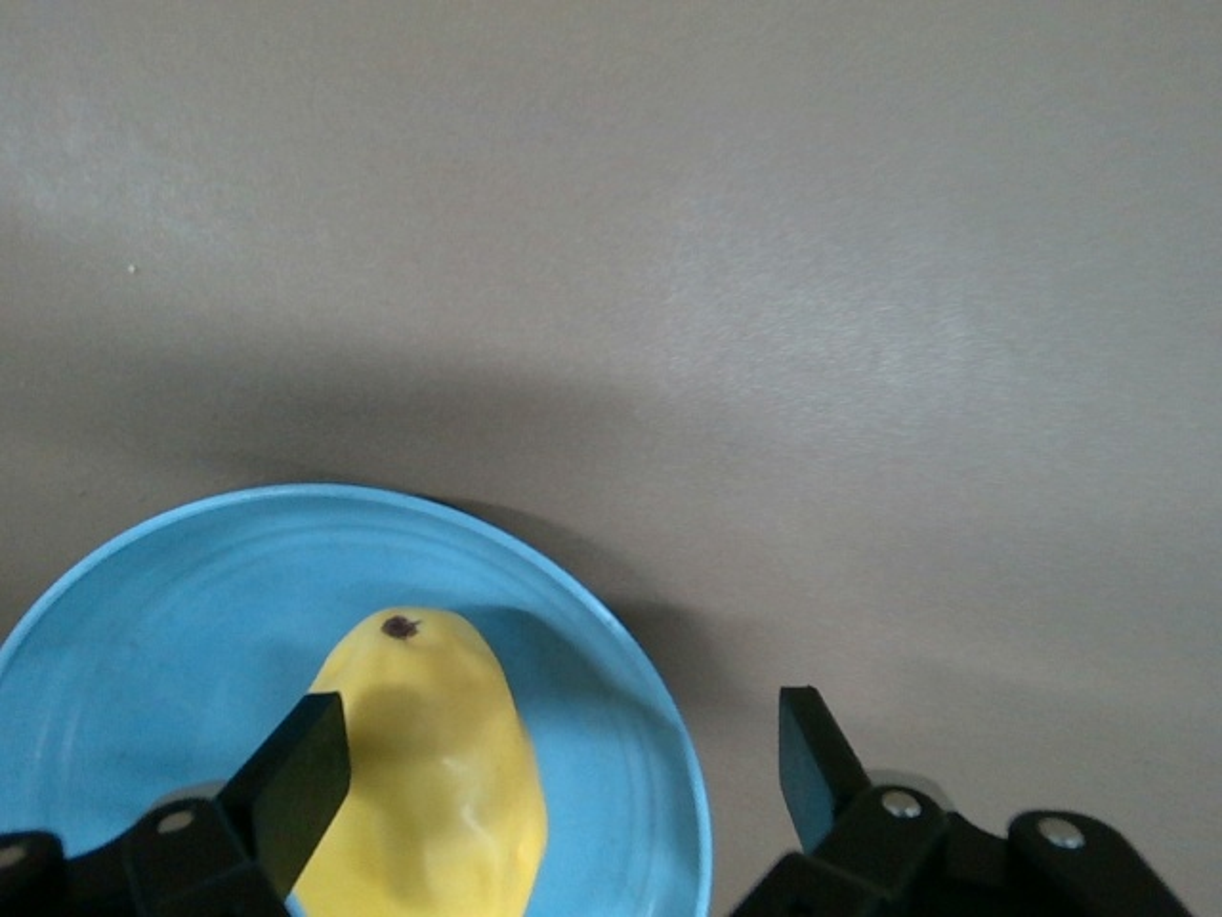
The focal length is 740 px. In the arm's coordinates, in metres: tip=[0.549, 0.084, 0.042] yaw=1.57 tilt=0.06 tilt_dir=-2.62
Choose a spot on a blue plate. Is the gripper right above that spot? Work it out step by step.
Blue plate: pixel (172, 595)
Spot straight below the gripper: (577, 679)
Gap right in the image ≈ -0.108 m
Gap up in the image ≈ 0.023 m
Image right, in the arm's axes = (cos(yaw), sin(yaw)) = (cos(1.57), sin(1.57)) = (0.001, 1.000)
Image up, in the arm's axes = (-sin(yaw), cos(yaw)) = (-1.000, 0.001)
Move = gap right × image right + gap up × image up = -0.108 × (0.001, 1.000) + 0.023 × (-1.000, 0.001) = (-0.023, -0.108) m
New position = tip + move = (0.549, 0.084) + (-0.023, -0.108) = (0.526, -0.024) m
Length of the move = √((-0.023)² + (-0.108)²) = 0.110 m
Lined up (within 0.02 m)? 0.110 ≥ 0.02, so no
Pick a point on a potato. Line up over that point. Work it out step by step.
Potato: pixel (436, 765)
Spot straight below the gripper: (577, 679)
Gap right in the image ≈ -0.026 m
Gap up in the image ≈ -0.001 m
Image right, in the arm's axes = (cos(yaw), sin(yaw)) = (cos(1.57), sin(1.57)) = (0.001, 1.000)
Image up, in the arm's axes = (-sin(yaw), cos(yaw)) = (-1.000, 0.001)
Move = gap right × image right + gap up × image up = -0.026 × (0.001, 1.000) + (-0.001) × (-1.000, 0.001) = (0.001, -0.026) m
New position = tip + move = (0.549, 0.084) + (0.001, -0.026) = (0.550, 0.058) m
Length of the move = √(0.001² + (-0.026)²) = 0.026 m
Lined up already (within 0.02 m)? 0.026 ≥ 0.02, so no
